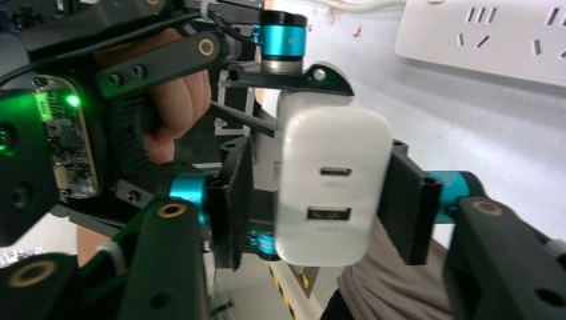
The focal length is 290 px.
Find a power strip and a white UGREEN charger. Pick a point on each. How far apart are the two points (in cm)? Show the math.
Power strip: pixel (499, 36), depth ~ 16.1 cm
White UGREEN charger: pixel (335, 136), depth ~ 9.7 cm
Offset across the image ~ 12.1 cm
Depth offset = 16.1 - 9.7 = 6.4 cm
Total distance = sqrt(offset across the image**2 + depth offset**2) = sqrt(12.1**2 + 6.4**2) = 13.7 cm
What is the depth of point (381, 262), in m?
0.44
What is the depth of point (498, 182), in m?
0.19
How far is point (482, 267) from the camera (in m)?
0.06
